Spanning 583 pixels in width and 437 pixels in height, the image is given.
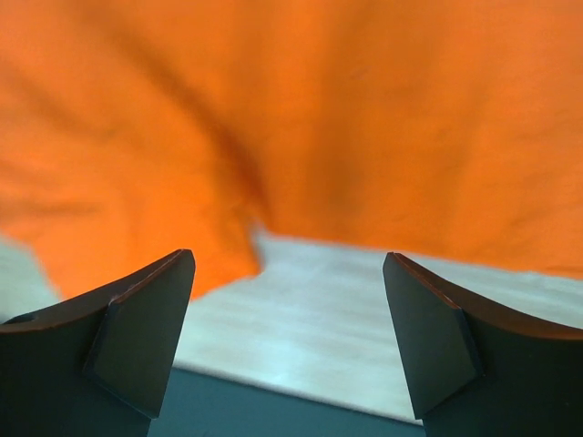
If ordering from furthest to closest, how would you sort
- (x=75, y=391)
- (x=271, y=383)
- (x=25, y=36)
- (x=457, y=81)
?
1. (x=271, y=383)
2. (x=25, y=36)
3. (x=457, y=81)
4. (x=75, y=391)

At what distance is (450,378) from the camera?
88mm

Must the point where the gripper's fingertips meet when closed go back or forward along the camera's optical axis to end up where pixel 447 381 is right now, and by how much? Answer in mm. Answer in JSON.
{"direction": "back", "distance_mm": 60}

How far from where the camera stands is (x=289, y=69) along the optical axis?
19.8 cm

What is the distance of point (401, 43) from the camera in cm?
18.7

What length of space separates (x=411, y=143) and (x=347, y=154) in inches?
1.43

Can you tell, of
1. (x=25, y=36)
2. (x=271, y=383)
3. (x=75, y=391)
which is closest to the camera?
(x=75, y=391)

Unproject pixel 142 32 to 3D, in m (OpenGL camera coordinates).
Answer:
(-0.086, 0.106, -0.202)

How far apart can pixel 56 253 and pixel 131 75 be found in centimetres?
14.4

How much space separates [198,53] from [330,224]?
0.13m

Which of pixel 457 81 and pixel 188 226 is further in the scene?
pixel 188 226

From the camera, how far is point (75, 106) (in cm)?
22.1

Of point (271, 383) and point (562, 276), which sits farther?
point (271, 383)

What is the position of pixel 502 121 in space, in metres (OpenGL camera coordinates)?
(0.114, 0.053, -0.193)

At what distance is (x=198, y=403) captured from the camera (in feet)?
0.93

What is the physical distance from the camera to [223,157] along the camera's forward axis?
21.9 cm

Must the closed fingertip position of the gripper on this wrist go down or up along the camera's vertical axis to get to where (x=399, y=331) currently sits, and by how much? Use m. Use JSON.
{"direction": "down", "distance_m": 0.023}

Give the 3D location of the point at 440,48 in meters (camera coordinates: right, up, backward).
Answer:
(0.078, 0.089, -0.186)

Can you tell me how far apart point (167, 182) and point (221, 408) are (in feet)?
0.60

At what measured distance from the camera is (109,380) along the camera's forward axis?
8.4 cm

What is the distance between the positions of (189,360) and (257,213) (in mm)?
136

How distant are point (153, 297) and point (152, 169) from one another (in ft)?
0.46

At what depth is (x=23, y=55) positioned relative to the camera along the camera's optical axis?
0.22 m

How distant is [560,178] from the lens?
0.20 meters

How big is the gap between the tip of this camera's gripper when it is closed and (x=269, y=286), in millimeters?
100

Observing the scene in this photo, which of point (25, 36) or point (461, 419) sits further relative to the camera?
point (25, 36)

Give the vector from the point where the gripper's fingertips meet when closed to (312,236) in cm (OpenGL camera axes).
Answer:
(1.6, 0.6, -7.9)
